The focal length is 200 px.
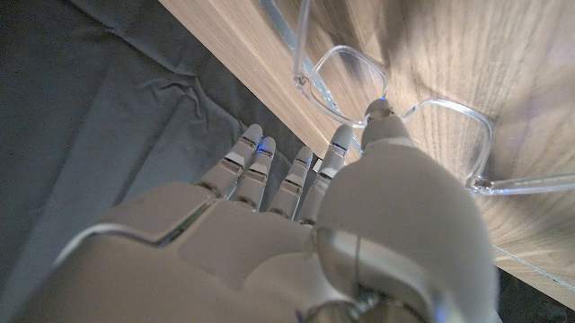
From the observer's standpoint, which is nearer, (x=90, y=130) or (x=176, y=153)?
(x=90, y=130)

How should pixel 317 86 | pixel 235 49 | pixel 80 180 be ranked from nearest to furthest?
pixel 317 86, pixel 235 49, pixel 80 180

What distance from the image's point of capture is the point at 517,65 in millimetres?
93

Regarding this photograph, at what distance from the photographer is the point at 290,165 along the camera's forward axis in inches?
25.06

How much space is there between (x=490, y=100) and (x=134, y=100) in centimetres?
44.3

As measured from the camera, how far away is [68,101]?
0.952ft

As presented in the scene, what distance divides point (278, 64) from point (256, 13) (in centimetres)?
6.7

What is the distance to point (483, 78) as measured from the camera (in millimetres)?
108

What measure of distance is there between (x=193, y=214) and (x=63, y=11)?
1.252 feet

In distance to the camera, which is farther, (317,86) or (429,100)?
(317,86)

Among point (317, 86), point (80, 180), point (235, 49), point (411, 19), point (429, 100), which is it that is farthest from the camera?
point (80, 180)

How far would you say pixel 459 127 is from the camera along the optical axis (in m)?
0.151

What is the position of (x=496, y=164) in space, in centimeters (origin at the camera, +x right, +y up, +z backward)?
(16.9, 0.3, -16.4)

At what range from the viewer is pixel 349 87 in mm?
196

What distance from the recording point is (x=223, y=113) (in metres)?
0.436

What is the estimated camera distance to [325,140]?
0.443 m

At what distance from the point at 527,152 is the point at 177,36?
0.452 meters

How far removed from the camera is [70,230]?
0.348 metres

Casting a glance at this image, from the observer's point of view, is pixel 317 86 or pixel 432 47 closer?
pixel 432 47

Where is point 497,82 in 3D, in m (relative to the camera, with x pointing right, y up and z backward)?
(0.109, 0.042, -0.105)

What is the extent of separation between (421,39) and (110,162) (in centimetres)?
45.5

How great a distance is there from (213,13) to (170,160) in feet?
0.901

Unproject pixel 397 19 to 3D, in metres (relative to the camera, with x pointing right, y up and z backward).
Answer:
(0.057, 0.075, -0.108)
